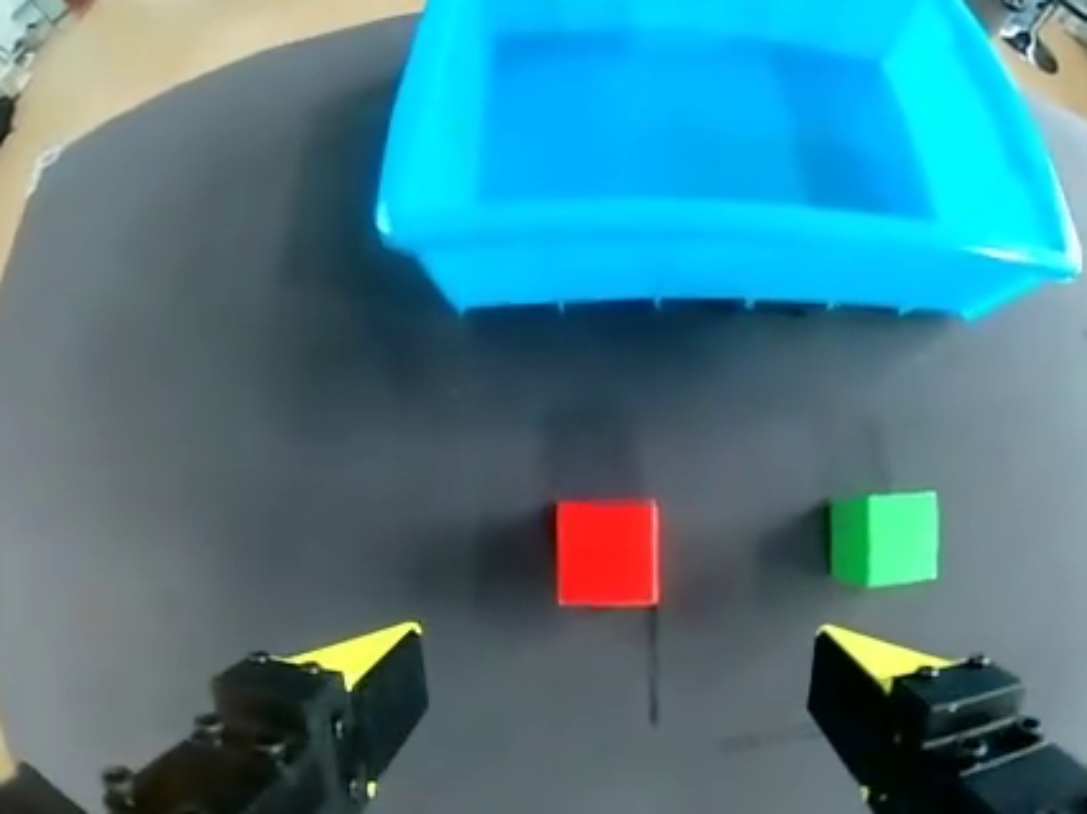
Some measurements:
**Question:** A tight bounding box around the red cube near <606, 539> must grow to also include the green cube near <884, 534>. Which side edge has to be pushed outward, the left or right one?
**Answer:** right

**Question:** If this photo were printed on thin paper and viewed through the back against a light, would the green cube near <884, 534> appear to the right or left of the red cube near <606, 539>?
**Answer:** left

